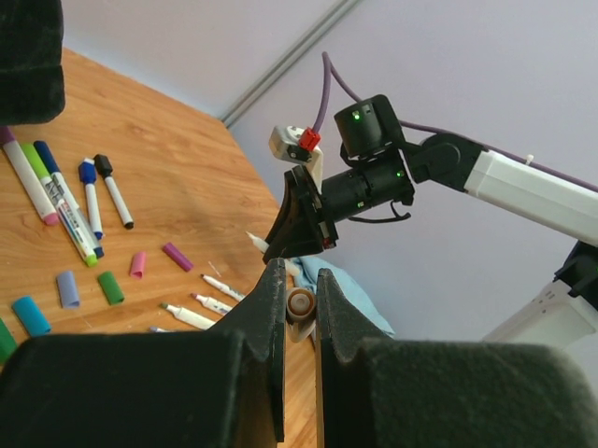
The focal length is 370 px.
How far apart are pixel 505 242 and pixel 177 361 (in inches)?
33.34

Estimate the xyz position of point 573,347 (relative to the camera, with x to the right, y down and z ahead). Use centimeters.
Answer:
(51.5, 23.1, 69.1)

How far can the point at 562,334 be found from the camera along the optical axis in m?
0.43

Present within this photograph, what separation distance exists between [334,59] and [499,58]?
364 millimetres

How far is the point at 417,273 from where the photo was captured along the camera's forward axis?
826 mm

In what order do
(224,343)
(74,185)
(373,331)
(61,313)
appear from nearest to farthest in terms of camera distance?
(224,343)
(373,331)
(61,313)
(74,185)

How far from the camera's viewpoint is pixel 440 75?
0.80 meters

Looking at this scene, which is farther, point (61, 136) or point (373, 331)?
point (61, 136)

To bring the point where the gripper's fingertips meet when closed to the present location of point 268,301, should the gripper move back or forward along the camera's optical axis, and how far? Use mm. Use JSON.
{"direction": "back", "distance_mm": 49}

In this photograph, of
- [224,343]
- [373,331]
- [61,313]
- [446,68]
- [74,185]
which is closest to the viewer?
[224,343]

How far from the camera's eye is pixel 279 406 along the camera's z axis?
2.33 inches

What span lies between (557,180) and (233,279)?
1.368ft

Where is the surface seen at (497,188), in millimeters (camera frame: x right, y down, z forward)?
(221, -45, 416)

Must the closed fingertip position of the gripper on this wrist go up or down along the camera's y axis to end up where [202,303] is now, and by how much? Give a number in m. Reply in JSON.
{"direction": "down", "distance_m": 0.070}

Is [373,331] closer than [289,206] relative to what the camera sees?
Yes

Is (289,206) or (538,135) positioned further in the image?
(538,135)

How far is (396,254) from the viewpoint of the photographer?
84.2cm

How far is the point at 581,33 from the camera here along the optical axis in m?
0.70

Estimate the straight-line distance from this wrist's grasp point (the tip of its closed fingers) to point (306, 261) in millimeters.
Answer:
547

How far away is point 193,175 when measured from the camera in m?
0.62

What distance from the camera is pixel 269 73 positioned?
0.93 metres

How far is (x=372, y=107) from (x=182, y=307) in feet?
1.02

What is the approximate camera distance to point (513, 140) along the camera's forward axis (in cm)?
75.0

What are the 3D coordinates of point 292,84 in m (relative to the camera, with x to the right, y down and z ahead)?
(-0.030, -0.363, 0.925)

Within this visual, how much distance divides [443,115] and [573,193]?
0.45m

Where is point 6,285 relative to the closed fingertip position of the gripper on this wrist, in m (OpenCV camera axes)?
(-0.219, 0.024, 0.115)

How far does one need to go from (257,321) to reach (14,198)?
0.34 m
